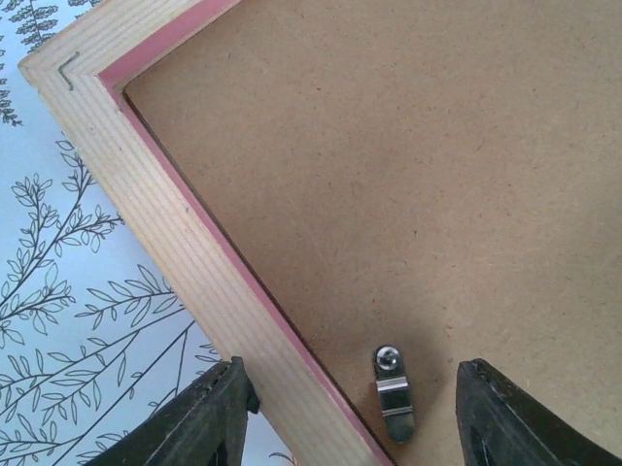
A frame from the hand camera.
[request] Where along the depth axis is point [427, 112], counting from the camera? Give it in millimeters. No need to be exact. Just the number.
[reply] 116
[request] what is distance of point [4, 441] to the camera
Give it in millimeters. No need to be exact. Just the number.
[reply] 124
[request] Say the depth of point [149, 378]. Give it in millimeters. No need to be exact. Just the number.
[reply] 122
[request] Find the distance between point [568, 279] and the camera. Give it in millimeters. No need to be exact. Just the number.
[reply] 109
